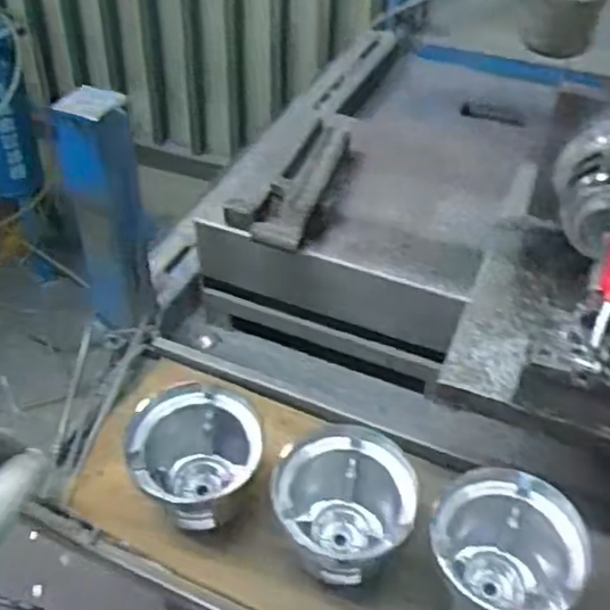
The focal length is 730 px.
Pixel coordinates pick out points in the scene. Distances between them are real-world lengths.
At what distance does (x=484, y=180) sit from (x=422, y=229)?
0.103 metres

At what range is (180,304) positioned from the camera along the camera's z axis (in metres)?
0.742

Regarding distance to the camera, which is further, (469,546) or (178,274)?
(178,274)

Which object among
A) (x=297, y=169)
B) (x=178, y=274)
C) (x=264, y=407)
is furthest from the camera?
(x=178, y=274)

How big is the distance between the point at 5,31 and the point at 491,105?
3.255 feet

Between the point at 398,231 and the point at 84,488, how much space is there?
1.140ft

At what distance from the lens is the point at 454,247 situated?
0.660 m

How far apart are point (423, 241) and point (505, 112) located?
51.7cm

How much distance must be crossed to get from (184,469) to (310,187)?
27.5cm

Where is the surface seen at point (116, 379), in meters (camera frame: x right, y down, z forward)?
(-0.159, 0.062, 0.611)

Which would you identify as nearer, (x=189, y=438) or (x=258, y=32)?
(x=189, y=438)

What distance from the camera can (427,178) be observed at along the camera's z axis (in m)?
0.734

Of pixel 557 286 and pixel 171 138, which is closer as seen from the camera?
pixel 557 286

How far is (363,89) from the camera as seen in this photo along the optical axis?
1042 millimetres

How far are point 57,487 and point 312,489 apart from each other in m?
0.195

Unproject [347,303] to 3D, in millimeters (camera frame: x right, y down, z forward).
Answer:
(39, -3, 679)

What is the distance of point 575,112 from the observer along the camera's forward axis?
53.3 centimetres

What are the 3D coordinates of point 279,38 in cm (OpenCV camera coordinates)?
(-5.8, -59.8, 159.4)

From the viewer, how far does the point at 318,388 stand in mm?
692

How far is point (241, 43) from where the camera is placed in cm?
162.8

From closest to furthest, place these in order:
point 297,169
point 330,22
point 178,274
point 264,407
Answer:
point 264,407
point 297,169
point 178,274
point 330,22

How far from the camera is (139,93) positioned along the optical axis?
69.27 inches

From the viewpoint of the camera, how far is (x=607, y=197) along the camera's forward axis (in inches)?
19.49
